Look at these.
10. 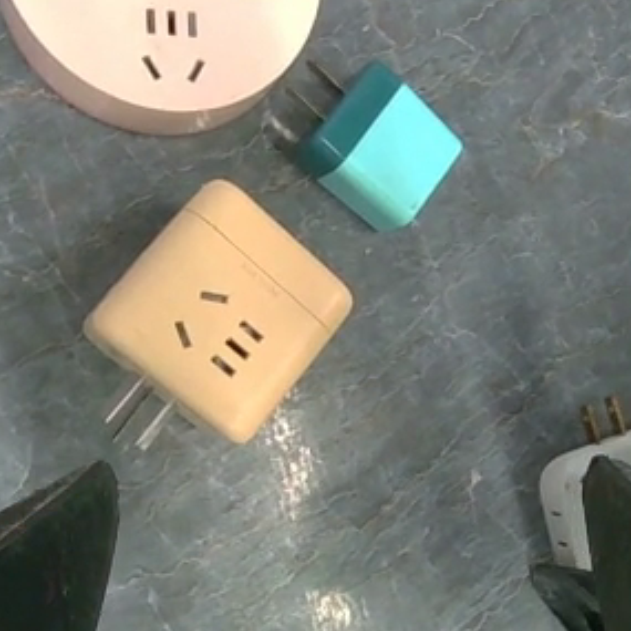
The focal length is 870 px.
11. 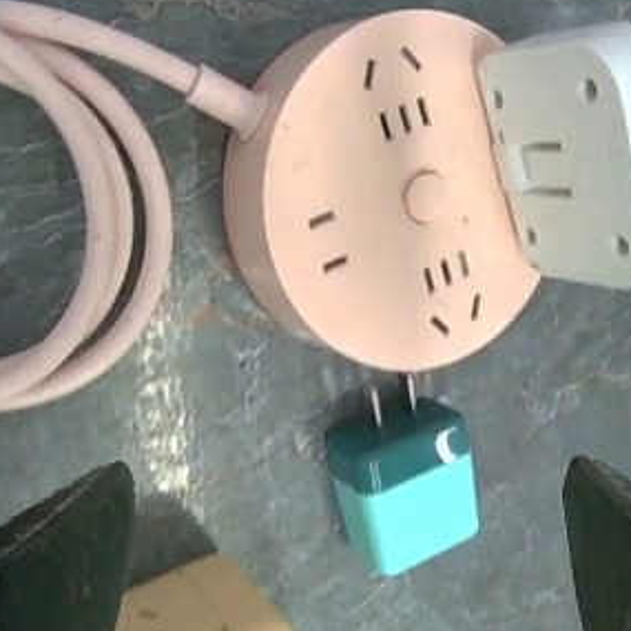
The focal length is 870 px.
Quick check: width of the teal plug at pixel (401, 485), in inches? 2
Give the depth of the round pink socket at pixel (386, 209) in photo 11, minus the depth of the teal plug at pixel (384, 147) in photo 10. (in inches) -2
